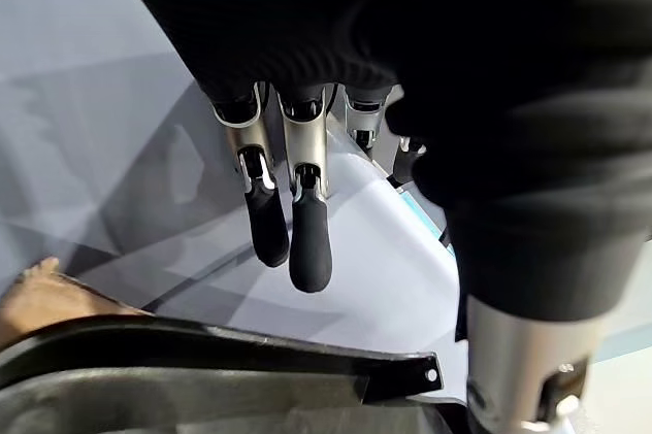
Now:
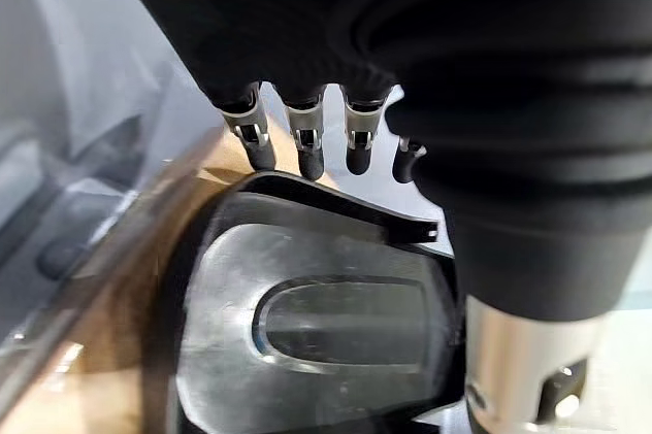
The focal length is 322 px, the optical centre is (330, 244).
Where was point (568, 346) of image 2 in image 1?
on the gripper
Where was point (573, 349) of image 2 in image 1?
on the gripper
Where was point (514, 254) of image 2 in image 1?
on the gripper
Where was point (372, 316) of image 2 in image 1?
out of view
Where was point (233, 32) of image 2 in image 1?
on the gripper
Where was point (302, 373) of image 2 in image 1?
out of view
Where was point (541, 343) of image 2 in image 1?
on the gripper
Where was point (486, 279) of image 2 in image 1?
on the gripper
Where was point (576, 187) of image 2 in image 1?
on the gripper
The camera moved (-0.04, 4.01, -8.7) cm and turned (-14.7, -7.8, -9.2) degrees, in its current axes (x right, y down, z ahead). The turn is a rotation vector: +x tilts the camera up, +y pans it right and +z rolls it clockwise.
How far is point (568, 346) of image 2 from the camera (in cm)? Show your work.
Match in image 1: it moves with the camera, so can't triangulate
Depth by eye ≈ 6.2 cm
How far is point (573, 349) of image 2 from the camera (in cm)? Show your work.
Match in image 1: it moves with the camera, so can't triangulate
Depth by eye ≈ 6.3 cm
